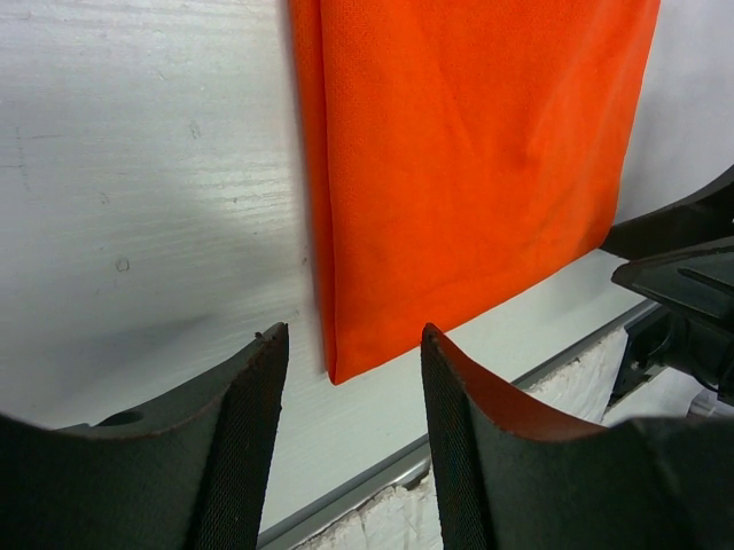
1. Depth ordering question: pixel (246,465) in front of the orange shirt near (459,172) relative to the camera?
Yes
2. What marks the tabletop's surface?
Faint wood-grain lines and small knots
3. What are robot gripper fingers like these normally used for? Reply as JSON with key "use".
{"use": "grasping and holding objects"}
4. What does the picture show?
A folded orange cloth lies on a pale tabletop, with black gripper fingers in the foreground and another black gripper at the right.
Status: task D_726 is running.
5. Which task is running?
Task D_726 is running.
